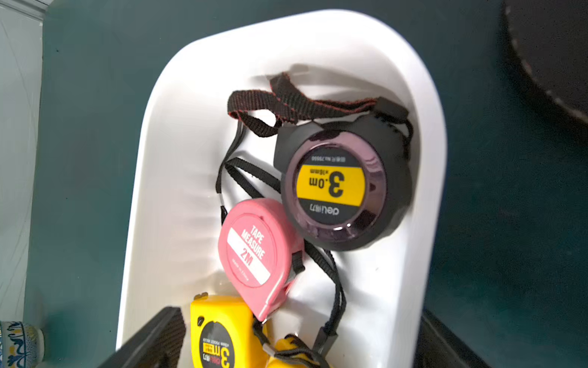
(1) Work out how far the pink tape measure seen at 254,257 is from the camera's viewpoint.
1: 15 cm
2: 21 cm
3: 11 cm
Solution: 1: 15 cm
(2) Distance of the yellow tape measure seen at 223,346 from the lens?
1: 34 cm
2: 16 cm
3: 72 cm
4: 155 cm
Solution: 2: 16 cm
(3) Let me know the depth of the black tape measure seen at 340,187.
1: 42 cm
2: 22 cm
3: 6 cm
4: 11 cm
Solution: 4: 11 cm
